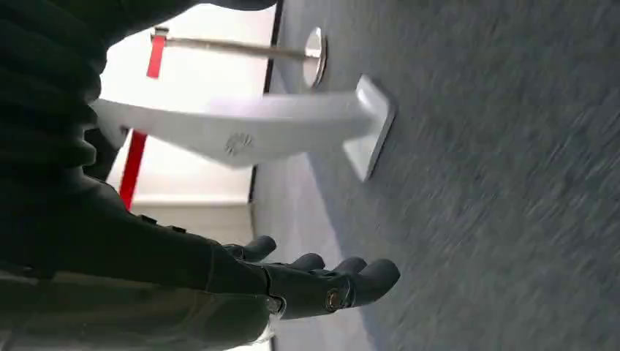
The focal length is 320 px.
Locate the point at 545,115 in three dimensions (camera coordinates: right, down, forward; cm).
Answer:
(41.3, -10.9, 55.0)

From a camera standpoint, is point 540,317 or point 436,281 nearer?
point 540,317

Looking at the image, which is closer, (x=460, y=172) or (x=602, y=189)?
(x=602, y=189)

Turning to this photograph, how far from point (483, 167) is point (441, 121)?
176mm

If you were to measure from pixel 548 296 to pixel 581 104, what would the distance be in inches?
12.79

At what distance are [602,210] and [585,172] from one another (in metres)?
0.063

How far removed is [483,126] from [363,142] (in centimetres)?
46.7

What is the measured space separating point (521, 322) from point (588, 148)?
33.1cm

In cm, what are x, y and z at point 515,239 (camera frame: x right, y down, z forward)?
(39.2, 11.7, 59.8)

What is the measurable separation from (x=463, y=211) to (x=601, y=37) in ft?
1.266

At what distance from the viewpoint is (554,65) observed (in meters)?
0.536

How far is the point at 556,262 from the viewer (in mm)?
530

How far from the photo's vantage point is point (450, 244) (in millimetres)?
751

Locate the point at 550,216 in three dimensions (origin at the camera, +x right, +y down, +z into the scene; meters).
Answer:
(0.413, 0.065, 0.538)

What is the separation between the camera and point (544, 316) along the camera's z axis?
54.5 centimetres

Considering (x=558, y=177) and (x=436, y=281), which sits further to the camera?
(x=436, y=281)

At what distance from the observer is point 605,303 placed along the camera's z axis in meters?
0.467

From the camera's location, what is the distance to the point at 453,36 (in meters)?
0.753

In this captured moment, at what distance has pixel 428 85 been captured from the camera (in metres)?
0.832

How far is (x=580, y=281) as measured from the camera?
496 millimetres

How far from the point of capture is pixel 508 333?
609mm
